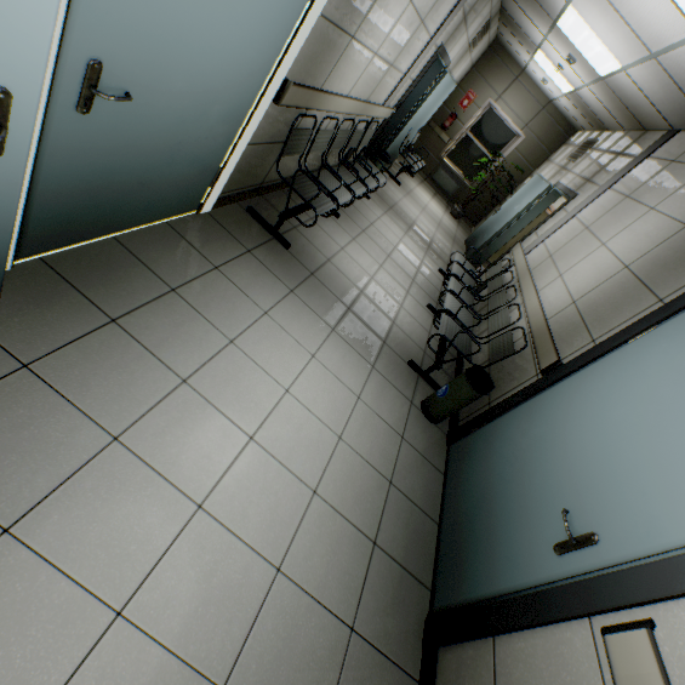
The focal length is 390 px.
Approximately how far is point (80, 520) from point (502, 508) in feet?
7.48

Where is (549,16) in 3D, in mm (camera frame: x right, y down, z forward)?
(2834, -4445, 5482)

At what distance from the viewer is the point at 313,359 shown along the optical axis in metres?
3.06

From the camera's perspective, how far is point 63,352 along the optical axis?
1.86 meters

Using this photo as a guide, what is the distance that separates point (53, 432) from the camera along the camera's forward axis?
1.63m

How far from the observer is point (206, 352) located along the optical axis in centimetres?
242

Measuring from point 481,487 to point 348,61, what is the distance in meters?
3.73

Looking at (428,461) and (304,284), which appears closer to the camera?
(428,461)

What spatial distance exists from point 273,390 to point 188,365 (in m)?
0.57

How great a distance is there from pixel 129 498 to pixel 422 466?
2.18 metres

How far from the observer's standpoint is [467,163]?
11.1m

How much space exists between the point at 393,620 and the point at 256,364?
5.67 ft

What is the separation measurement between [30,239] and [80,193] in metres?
0.33

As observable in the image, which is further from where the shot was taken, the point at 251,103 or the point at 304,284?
the point at 304,284

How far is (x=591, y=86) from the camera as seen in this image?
20.6 ft

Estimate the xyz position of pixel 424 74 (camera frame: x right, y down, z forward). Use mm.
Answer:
(1513, -4900, 7315)

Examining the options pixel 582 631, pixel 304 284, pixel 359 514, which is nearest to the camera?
pixel 582 631

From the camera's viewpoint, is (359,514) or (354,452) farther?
(354,452)

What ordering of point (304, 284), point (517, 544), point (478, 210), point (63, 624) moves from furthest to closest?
point (478, 210) → point (304, 284) → point (517, 544) → point (63, 624)

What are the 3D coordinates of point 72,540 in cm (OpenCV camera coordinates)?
(-103, 76, 145)

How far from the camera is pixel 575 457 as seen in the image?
2.29 meters

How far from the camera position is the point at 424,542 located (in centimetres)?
262

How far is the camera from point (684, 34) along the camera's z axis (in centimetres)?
325
